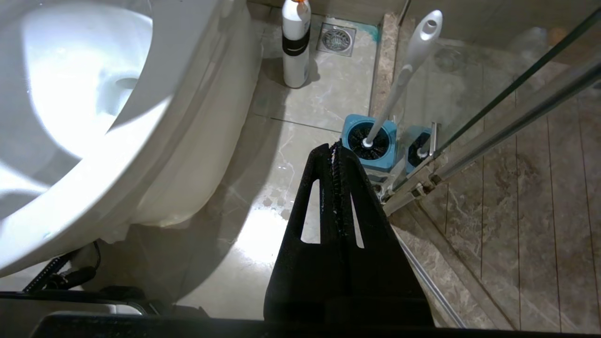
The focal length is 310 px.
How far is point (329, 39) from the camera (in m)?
0.86
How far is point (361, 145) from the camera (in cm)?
57.4
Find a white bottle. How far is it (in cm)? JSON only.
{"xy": [295, 44], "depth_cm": 65.1}
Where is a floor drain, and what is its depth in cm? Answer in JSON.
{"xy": [338, 39], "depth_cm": 86.2}
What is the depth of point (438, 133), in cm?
38.6
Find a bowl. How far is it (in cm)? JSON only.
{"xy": [155, 155], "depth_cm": 34.8}
